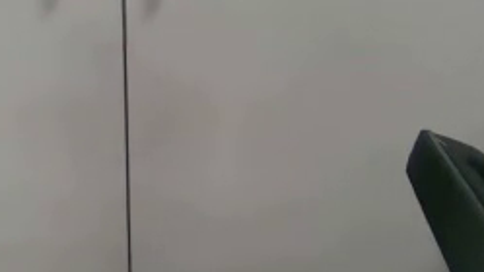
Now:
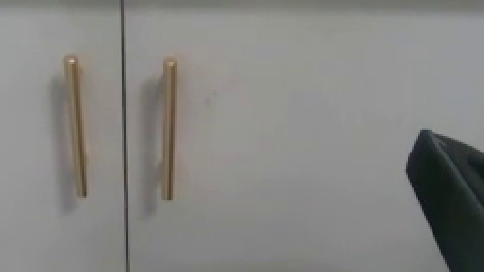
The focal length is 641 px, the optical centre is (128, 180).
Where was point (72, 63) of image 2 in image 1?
out of view
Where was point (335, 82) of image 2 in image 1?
out of view
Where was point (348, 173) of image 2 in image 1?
out of view
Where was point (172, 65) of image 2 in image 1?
out of view
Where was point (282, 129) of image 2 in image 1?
out of view
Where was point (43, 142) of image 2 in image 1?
out of view
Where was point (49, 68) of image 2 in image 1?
out of view
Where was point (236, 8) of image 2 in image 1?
out of view
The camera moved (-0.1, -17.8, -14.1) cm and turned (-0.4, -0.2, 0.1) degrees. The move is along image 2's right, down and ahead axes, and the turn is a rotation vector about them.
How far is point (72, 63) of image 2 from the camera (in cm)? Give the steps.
Match in image 1: out of view, so can't triangulate
Estimated depth ≈ 51.6 cm
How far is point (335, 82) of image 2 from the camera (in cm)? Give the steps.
Match in image 1: out of view, so can't triangulate
Estimated depth ≈ 55.1 cm
